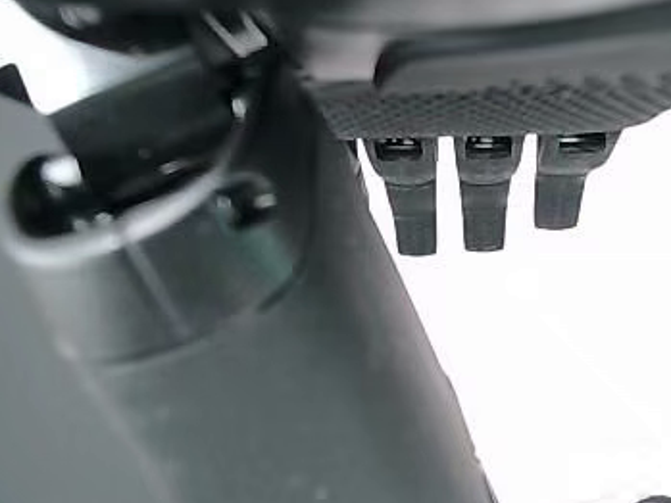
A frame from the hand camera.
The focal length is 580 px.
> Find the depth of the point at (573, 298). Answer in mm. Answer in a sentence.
The point at (573, 298) lies at roughly 546mm from the camera.
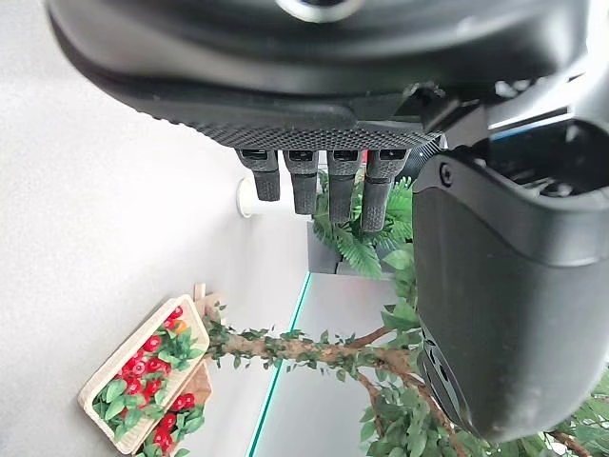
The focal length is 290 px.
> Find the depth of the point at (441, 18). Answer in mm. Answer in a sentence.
The point at (441, 18) lies at roughly 47mm from the camera.
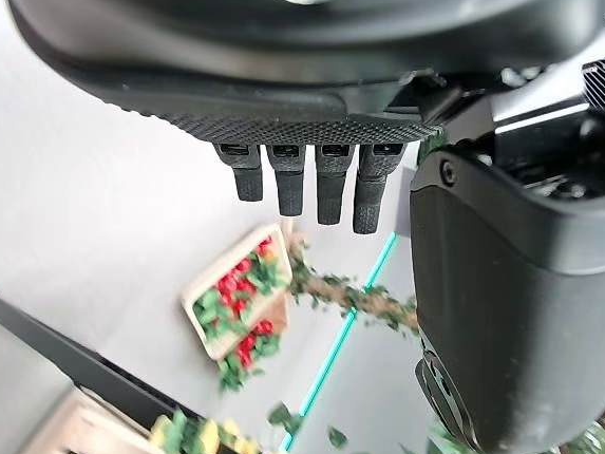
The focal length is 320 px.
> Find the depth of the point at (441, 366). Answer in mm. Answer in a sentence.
The point at (441, 366) lies at roughly 93mm from the camera.
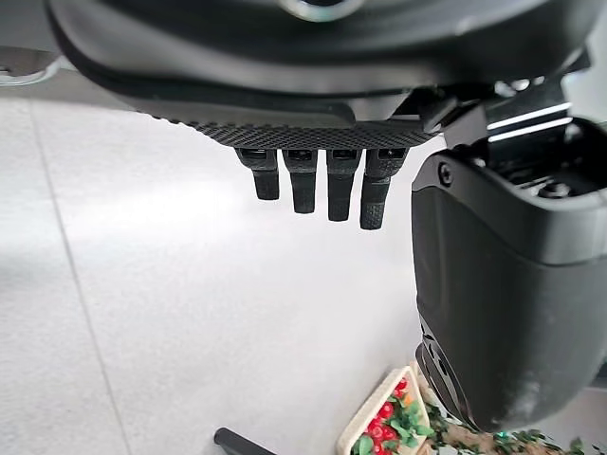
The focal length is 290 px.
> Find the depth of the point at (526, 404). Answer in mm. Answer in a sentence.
The point at (526, 404) lies at roughly 70mm from the camera.
